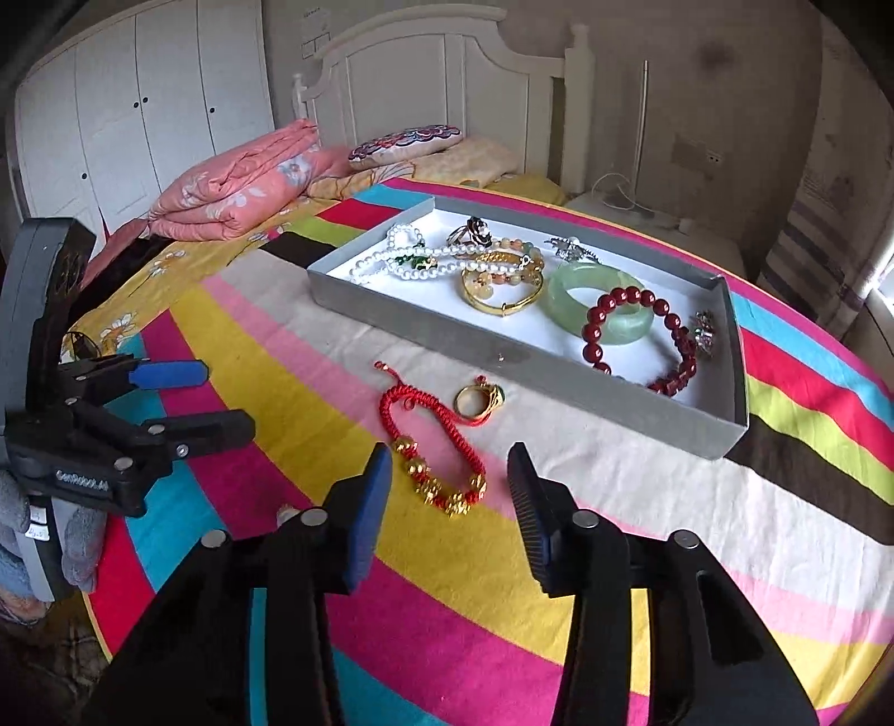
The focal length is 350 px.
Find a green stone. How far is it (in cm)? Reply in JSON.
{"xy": [478, 400], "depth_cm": 18.1}
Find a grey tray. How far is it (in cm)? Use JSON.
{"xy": [503, 347], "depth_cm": 17.3}
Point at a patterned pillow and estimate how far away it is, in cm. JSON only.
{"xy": [407, 142], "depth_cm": 83.9}
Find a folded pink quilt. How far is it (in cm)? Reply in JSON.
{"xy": [234, 189], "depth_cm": 79.1}
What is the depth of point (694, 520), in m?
0.123
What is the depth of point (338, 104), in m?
1.229
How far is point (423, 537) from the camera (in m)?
0.133
